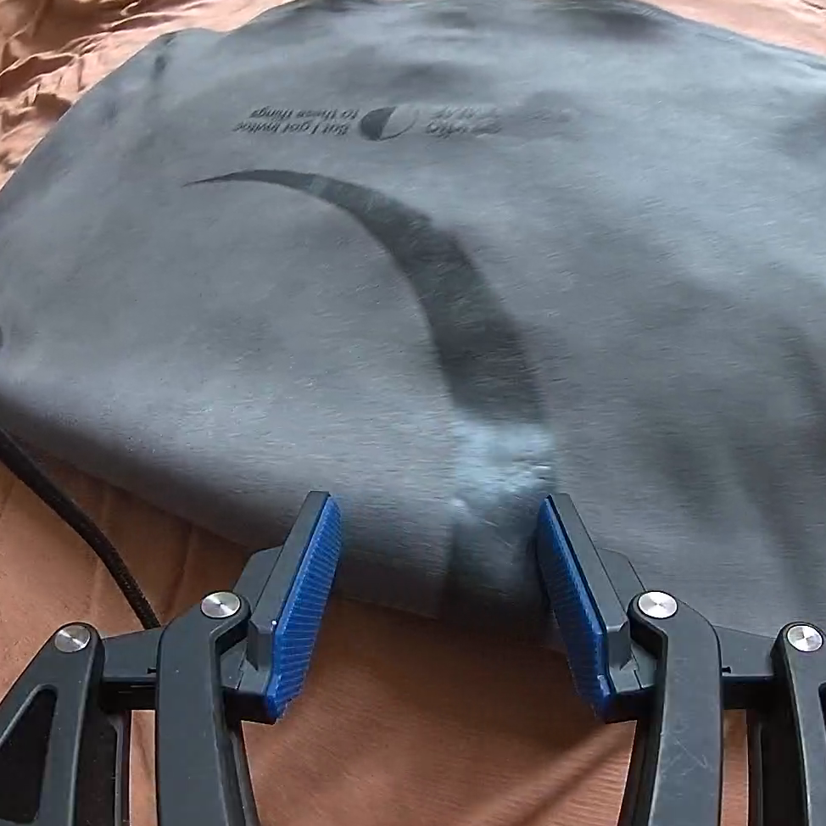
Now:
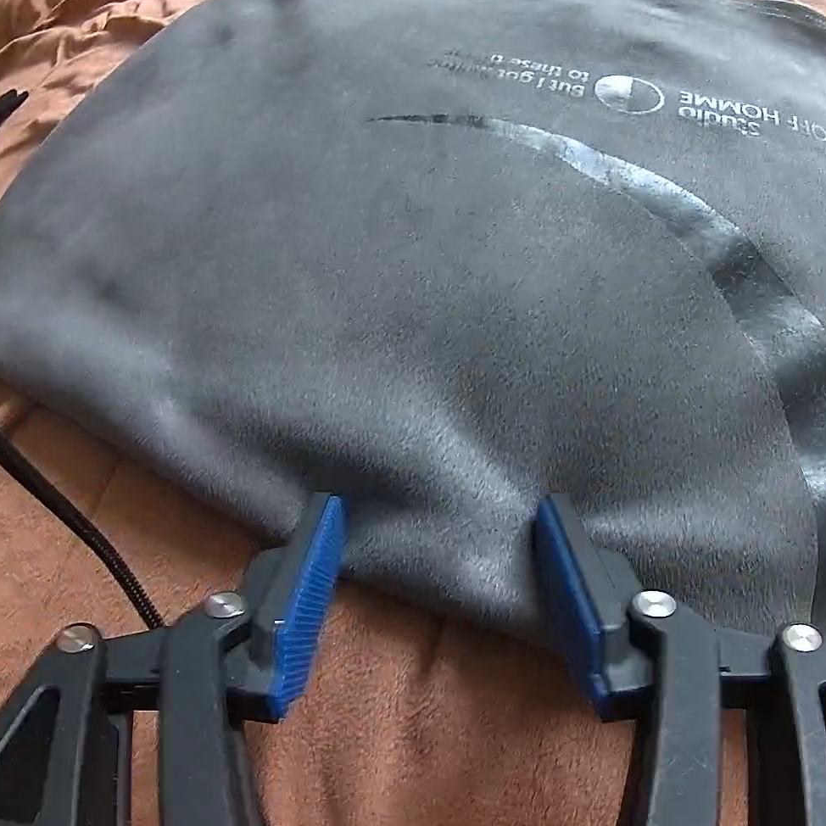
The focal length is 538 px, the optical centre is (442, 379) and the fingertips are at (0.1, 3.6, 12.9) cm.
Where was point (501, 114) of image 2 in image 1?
[276, 163]
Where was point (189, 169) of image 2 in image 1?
[70, 236]
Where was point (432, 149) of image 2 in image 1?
[219, 203]
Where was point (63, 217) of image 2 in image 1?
out of view
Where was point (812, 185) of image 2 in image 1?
[537, 168]
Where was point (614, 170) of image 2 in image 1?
[347, 195]
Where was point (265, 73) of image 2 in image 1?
[127, 150]
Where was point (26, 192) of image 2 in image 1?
out of view
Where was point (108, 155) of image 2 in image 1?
[25, 228]
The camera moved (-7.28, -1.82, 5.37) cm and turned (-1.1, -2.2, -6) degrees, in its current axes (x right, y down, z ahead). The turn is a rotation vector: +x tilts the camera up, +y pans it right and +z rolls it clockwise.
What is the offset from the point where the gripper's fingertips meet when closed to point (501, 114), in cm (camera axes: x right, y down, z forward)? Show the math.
Match in image 1: (276, 163)
Lens distortion: too large to triangulate
Depth by eye ≈ 17.7 cm
Right of the camera ≈ 2.1 cm
Down from the camera ≈ -9.6 cm
Offset = (right, down, depth) - fingertips = (2.1, -9.6, 17.7) - (0.1, 3.6, 12.9) = (2.0, -13.2, 4.8) cm
Between the fingers? no
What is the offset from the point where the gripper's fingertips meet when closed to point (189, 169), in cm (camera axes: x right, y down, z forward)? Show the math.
Match in image 1: (70, 236)
Lens distortion: too large to triangulate
Depth by eye ≈ 18.8 cm
Right of the camera ≈ -10.3 cm
Down from the camera ≈ -8.5 cm
Offset = (right, down, depth) - fingertips = (-10.3, -8.5, 18.8) - (0.1, 3.6, 12.9) = (-10.4, -12.1, 5.9) cm
Between the fingers? no
